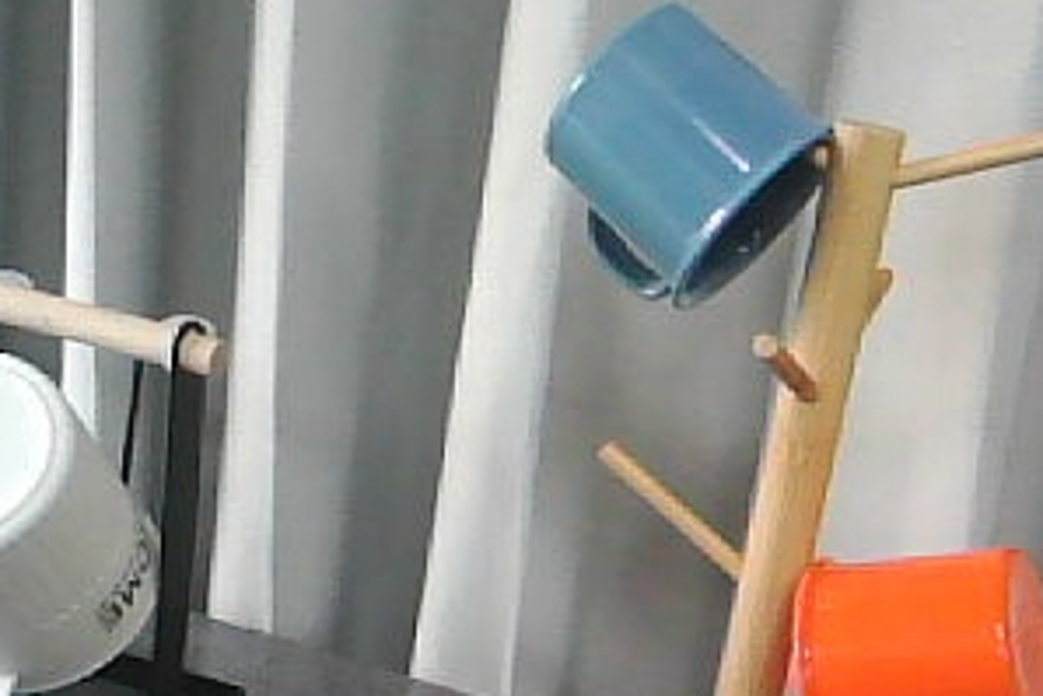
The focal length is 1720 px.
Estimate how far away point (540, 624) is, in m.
0.749
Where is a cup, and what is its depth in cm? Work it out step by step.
Location: (687, 155)
Edge pixels: (579, 81), (769, 241)
Size in pixels = sqrt((769 - 579)^2 + (241 - 81)^2) = 248 px
Actual size ≈ 8.0 cm
Depth = focal length * actual size / size in pixels = 1720 * 8.0 / 248 = 55.5 cm
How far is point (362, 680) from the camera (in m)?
0.754
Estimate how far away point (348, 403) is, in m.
0.762
